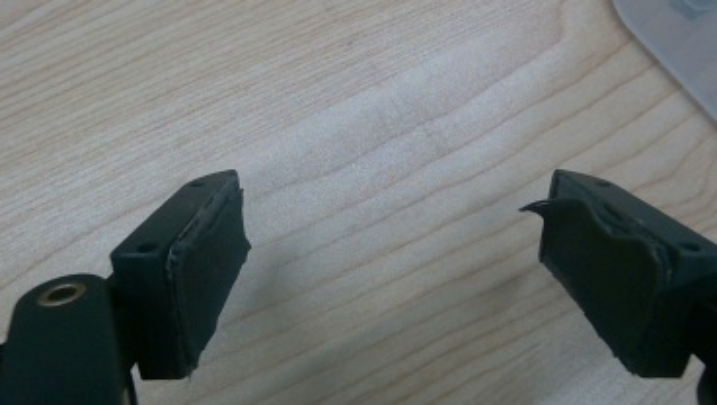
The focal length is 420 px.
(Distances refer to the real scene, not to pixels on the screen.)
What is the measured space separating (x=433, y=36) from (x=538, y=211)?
2.58 inches

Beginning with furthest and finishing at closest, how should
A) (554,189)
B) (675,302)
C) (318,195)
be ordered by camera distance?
(318,195) > (554,189) > (675,302)

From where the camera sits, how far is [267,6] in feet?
0.462

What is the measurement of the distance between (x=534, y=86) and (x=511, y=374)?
8.4 centimetres

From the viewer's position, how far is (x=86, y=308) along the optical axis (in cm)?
6.3

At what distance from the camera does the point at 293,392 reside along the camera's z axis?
0.102 m

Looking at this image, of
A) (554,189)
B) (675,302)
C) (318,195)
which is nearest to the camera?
(675,302)

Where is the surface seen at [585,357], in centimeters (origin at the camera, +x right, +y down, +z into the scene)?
(5.6, 3.9, 10.4)

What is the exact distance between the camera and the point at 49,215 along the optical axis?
0.117 metres

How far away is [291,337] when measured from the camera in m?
0.106

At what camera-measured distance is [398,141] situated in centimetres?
12.4

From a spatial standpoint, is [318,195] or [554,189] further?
[318,195]

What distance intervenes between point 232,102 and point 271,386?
0.082m

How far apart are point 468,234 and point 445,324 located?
2.5cm

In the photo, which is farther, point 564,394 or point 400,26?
point 400,26

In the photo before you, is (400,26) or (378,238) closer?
(378,238)

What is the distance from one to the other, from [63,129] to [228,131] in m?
0.050

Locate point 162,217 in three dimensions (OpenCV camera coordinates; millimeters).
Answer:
(-36, 3, 78)

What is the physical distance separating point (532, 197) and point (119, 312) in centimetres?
10.2

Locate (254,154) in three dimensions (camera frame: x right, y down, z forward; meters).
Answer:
(-0.030, -0.014, 0.123)

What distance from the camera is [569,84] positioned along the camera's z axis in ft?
0.426

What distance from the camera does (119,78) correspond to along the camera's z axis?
132 mm

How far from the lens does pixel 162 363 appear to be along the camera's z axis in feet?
0.235
